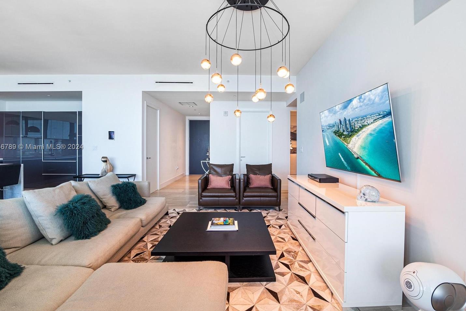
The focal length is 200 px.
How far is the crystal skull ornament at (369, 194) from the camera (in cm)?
168.5
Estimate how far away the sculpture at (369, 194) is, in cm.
168.5
